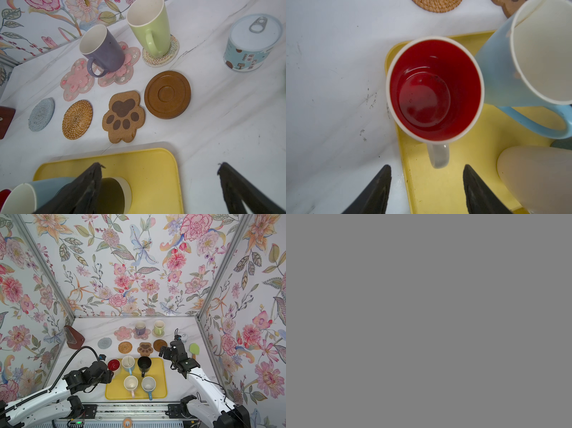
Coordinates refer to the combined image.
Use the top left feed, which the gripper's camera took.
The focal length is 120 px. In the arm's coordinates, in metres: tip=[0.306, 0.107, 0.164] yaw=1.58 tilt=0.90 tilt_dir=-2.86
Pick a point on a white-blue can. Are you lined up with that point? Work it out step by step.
White-blue can: pixel (251, 44)
Where the gripper would land if lowered straight down: (183, 159)
Error right in the picture ≈ 0.135 m
Error up in the picture ≈ 0.166 m
Picture right, in the arm's axes = (cos(yaw), sin(yaw)) = (cos(1.58), sin(1.58)) = (-0.009, 1.000)
Picture up, in the arm's axes = (-sin(yaw), cos(yaw)) = (-1.000, -0.009)
Move = error right · picture right + error up · picture up = 0.135 · (-0.009, 1.000) + 0.166 · (-1.000, -0.009) = (-0.167, 0.134) m
Goal = tip + move = (0.306, 0.107) + (-0.167, 0.134) = (0.139, 0.241) m
Length of the move = √((-0.167)² + 0.134²) = 0.214 m
Lined up (within 0.02 m)? 0.214 ≥ 0.02, so no
